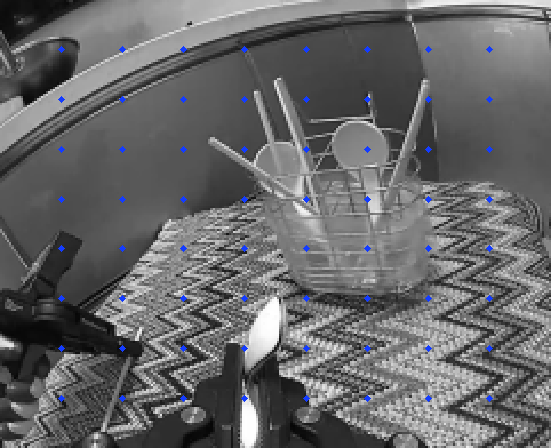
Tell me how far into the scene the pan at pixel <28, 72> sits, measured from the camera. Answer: 48.3 cm
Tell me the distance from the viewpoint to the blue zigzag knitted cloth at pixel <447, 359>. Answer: 19.9 cm
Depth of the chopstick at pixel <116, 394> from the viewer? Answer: 26.2 cm
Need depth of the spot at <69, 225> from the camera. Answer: 48.8 cm
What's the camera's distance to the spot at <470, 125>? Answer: 81.3 cm
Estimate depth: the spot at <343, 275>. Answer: 28.0 cm
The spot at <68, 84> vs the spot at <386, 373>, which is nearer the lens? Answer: The spot at <386, 373>
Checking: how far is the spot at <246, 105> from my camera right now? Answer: 61.0 cm
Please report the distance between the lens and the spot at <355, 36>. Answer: 69.4 cm
